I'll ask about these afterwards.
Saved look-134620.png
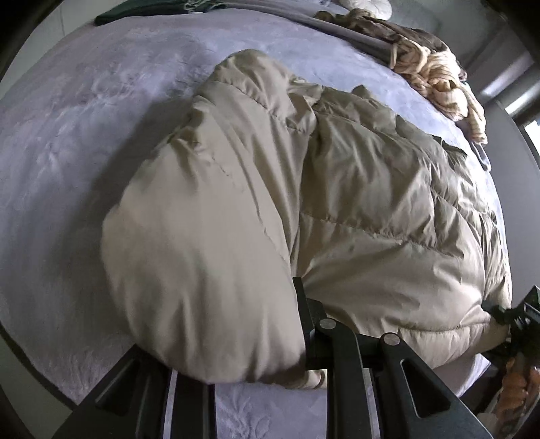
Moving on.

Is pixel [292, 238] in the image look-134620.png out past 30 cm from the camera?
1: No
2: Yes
1
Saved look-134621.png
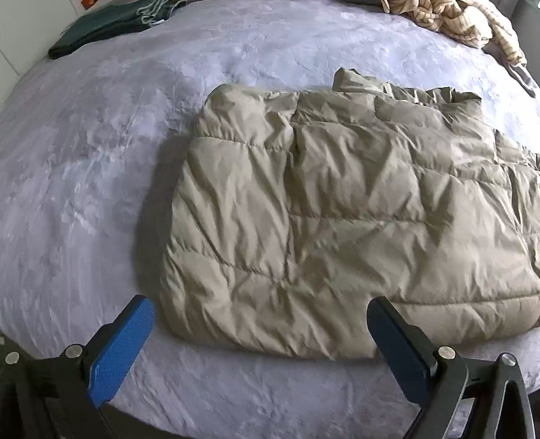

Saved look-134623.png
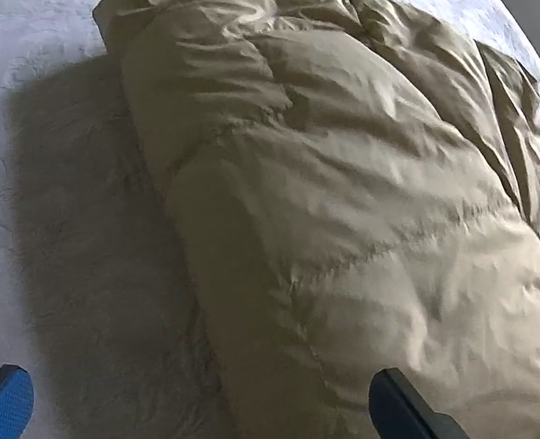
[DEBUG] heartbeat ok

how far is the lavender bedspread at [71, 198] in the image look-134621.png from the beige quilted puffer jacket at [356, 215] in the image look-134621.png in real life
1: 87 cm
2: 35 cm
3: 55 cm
2
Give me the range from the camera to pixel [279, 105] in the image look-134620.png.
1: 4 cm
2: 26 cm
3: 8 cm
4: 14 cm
4
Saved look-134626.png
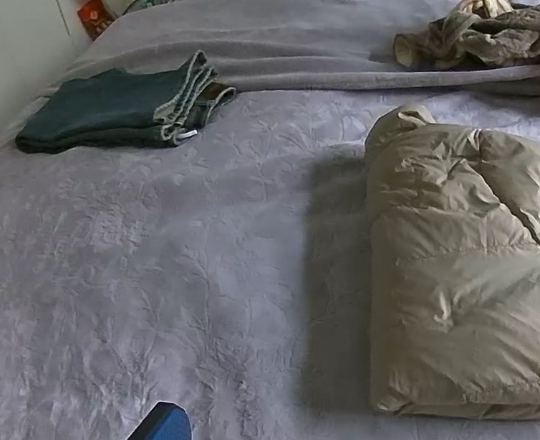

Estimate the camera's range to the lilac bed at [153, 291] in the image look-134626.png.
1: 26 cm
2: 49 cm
2
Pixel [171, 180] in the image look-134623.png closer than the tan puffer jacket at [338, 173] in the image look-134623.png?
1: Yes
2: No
2
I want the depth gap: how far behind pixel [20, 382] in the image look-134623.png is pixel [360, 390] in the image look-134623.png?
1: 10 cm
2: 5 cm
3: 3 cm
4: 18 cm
2
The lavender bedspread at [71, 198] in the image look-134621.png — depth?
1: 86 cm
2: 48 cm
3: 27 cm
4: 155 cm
3
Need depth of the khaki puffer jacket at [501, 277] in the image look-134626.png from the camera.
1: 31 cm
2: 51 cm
1
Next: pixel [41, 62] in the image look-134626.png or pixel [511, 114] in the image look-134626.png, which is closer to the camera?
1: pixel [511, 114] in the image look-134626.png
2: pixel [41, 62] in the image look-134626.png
1
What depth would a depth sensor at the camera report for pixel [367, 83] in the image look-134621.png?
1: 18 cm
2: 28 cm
2
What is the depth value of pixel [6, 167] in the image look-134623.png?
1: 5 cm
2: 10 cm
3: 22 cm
3
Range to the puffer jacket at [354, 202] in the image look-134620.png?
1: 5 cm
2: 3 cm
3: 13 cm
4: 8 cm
3
